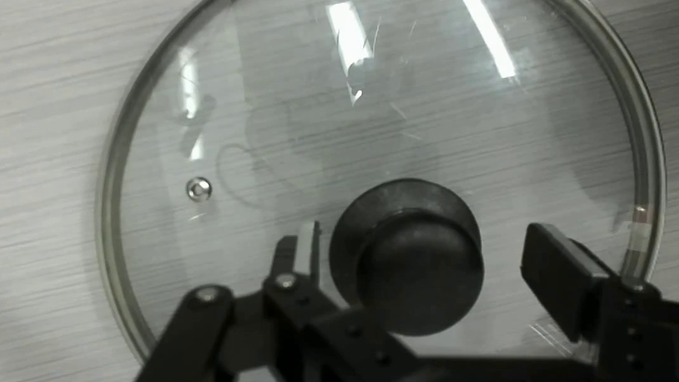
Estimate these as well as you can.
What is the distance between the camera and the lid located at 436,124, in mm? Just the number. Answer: 218
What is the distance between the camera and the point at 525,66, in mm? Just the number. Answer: 215
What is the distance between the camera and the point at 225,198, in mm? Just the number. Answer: 218
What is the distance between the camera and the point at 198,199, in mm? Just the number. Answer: 217
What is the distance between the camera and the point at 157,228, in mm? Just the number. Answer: 219
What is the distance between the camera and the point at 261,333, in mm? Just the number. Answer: 112
